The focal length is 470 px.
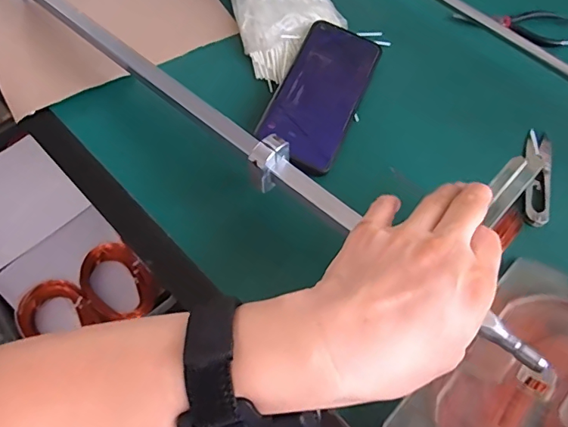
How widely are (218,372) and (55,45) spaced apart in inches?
17.65

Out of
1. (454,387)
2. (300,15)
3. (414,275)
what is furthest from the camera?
(300,15)

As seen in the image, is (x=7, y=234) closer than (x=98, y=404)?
No

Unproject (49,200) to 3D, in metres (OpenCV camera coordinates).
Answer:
(-0.501, -0.029, 0.980)

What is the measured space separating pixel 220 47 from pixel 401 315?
37.5cm

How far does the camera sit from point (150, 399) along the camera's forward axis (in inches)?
8.07

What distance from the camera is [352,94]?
17.85 inches

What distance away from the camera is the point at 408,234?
23.9 cm

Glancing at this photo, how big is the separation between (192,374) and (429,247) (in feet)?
0.411

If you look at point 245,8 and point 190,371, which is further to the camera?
point 245,8

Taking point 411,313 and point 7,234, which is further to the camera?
point 7,234

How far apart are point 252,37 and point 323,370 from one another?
15.03 inches

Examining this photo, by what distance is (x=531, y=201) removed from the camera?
0.411 meters

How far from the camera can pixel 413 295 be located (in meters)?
0.217

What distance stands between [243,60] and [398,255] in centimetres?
32.1

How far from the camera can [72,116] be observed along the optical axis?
44.4cm

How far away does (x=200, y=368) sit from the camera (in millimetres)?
199

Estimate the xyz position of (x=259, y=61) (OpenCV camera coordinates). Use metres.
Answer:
(-0.026, -0.157, 0.476)

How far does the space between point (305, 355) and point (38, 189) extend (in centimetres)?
97.1

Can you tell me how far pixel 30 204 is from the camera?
3.218 feet

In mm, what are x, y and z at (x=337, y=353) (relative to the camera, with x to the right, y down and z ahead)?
(23, 60, 203)

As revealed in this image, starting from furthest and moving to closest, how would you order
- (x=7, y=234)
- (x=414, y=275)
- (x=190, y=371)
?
(x=7, y=234), (x=414, y=275), (x=190, y=371)

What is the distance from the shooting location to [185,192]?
431mm
